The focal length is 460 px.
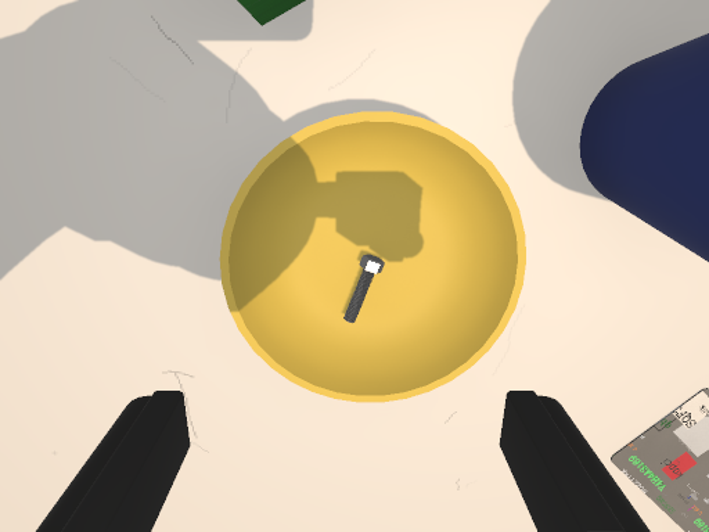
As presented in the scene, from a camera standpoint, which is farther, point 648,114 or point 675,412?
point 675,412

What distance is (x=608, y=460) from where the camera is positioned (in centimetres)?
21.7

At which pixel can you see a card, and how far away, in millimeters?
[675,463], 217 millimeters

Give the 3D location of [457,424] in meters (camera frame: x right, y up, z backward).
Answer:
(0.047, -0.072, -0.208)

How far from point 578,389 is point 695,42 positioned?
5.51 inches

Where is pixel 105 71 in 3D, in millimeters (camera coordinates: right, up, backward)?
(-86, 67, -159)

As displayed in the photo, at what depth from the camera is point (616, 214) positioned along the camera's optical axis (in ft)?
0.588

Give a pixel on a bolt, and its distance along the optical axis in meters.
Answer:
(363, 284), 0.176 meters

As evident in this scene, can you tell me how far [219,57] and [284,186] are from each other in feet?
0.161

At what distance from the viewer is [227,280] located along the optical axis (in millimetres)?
161

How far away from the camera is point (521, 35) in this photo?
0.158m

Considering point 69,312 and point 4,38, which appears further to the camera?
point 69,312

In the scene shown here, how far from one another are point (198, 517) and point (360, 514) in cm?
7.8

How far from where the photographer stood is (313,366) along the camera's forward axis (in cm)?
17.9

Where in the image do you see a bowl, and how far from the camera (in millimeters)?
(392, 216), 173 millimeters

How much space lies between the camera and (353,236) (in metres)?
0.175

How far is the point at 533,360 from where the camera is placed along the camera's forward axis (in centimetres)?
19.9

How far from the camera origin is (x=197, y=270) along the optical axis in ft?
0.599

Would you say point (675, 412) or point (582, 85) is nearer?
point (582, 85)

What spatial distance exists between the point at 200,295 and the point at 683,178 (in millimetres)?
163
